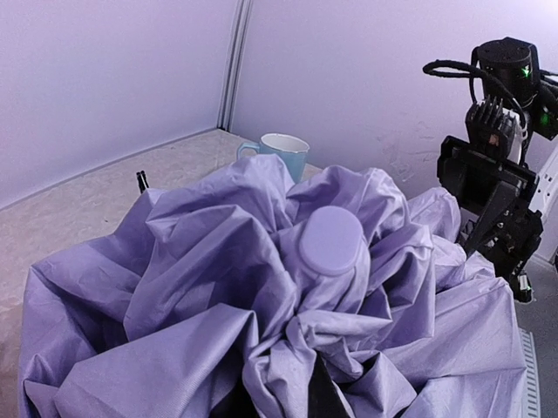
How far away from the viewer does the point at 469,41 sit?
1.690 feet

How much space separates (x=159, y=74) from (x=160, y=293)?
0.65 m

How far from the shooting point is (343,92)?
0.71m

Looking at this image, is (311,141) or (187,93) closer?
(187,93)

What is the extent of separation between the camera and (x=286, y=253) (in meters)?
0.09

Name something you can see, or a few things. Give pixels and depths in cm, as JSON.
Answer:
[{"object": "round lavender knob", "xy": [331, 239], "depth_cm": 9.3}]

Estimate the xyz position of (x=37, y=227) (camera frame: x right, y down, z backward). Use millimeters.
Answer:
(-359, 27, -359)

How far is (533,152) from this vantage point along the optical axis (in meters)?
0.54

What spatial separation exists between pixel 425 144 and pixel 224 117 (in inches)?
22.46

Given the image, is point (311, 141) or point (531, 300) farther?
point (311, 141)

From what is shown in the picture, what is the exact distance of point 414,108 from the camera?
25.24 inches

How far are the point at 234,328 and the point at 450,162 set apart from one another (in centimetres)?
24.2

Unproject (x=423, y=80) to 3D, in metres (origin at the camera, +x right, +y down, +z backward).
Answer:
(0.325, -0.292, -0.605)

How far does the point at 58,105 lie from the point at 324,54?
601mm

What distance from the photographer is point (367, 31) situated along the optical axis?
2.032 ft

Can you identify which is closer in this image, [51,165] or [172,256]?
[172,256]

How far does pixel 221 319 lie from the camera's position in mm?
80

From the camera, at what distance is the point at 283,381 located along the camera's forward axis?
0.07 metres
